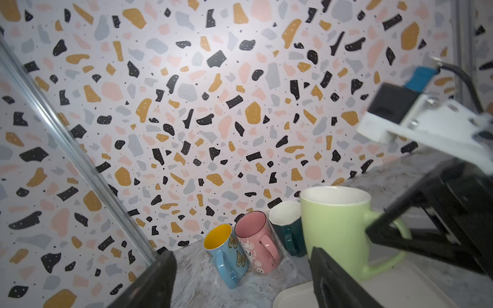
To place the pink mug at (250,225) at the green mug at (338,215), the robot would have to move it horizontally to the right in the image.
To line up with the gripper, the blue mug at (225,260) must be moved to the right in this image.
Judged by distance to the camera, the pink mug at (250,225) versus the green mug at (338,215) is farther.
With the blue mug at (225,260) as reference, camera depth of the green mug at (338,215): closer.
